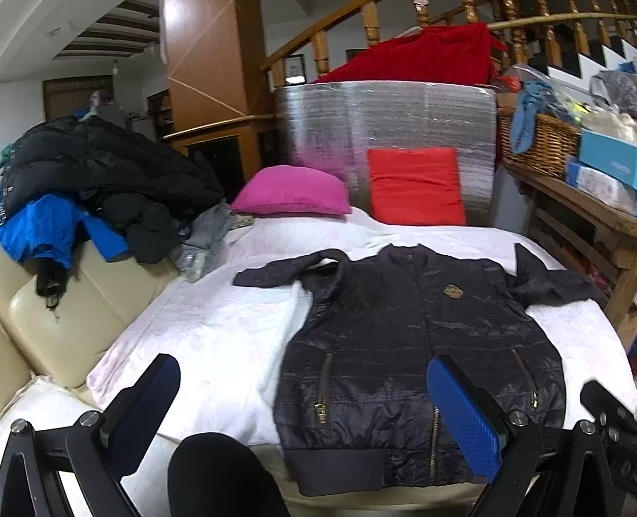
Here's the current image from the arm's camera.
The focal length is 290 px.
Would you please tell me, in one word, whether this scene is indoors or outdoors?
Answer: Indoors
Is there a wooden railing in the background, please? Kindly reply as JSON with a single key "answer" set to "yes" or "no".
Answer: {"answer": "yes"}
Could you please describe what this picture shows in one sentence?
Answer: A dark zip-up jacket is spread out on a white sheet over cream seating, with cushions and a pile of clothes around it and black gripper parts visible at the bottom of the view.
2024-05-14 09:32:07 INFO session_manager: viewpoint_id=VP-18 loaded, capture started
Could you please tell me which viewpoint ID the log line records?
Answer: The log line records the viewpoint ID VP-18.
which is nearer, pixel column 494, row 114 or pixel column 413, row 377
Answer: pixel column 413, row 377
